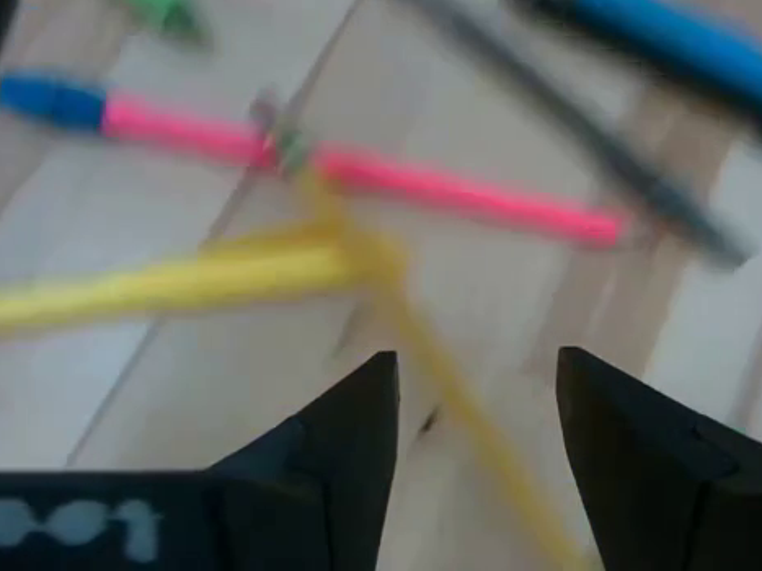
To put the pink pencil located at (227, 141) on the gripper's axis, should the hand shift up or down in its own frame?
up
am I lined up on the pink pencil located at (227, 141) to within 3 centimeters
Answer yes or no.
no
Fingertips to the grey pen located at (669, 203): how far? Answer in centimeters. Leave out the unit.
10.3
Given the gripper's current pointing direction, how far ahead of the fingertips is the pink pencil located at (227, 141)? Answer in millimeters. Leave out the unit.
49
